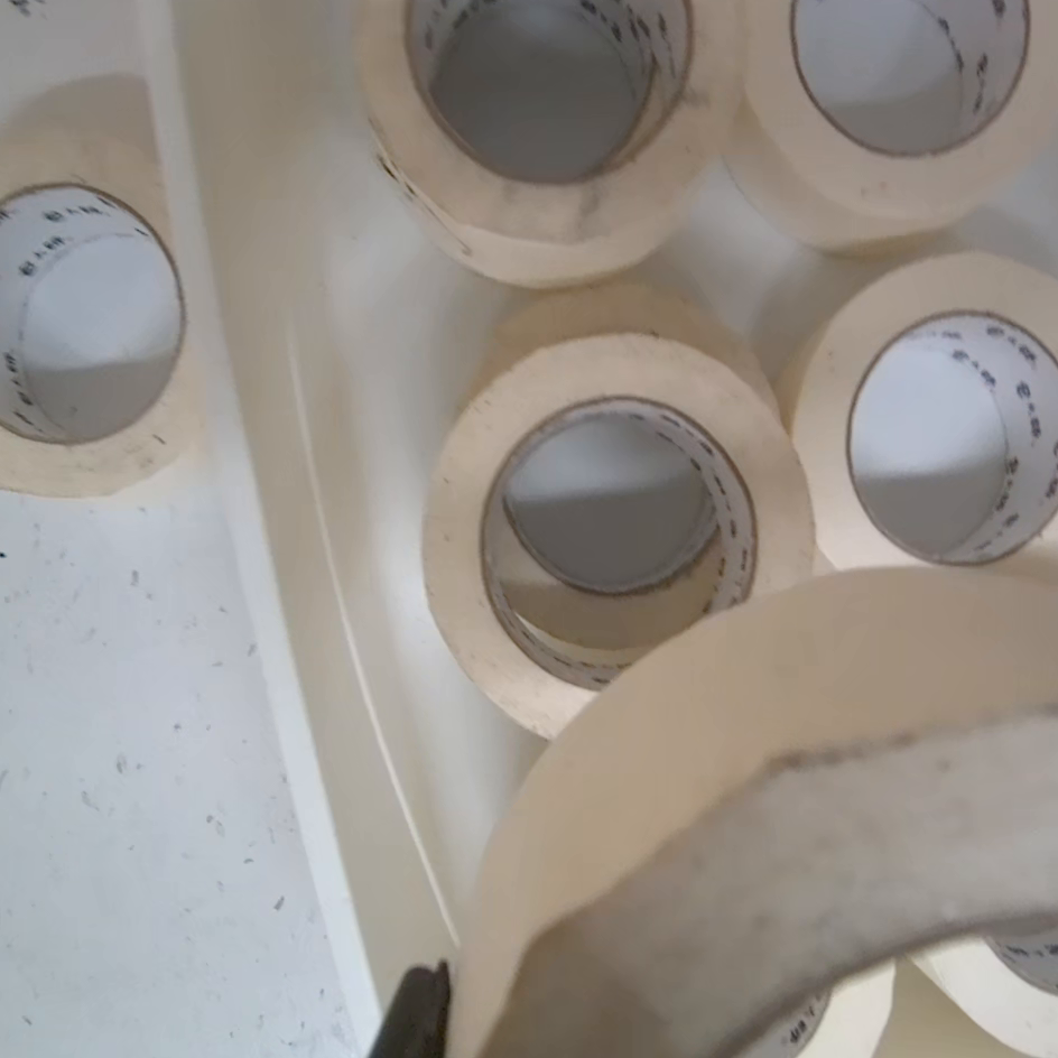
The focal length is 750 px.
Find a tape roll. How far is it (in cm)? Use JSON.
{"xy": [543, 31], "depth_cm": 27.1}
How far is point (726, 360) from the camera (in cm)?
24.5
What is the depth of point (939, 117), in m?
0.274
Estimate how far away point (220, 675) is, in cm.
29.0
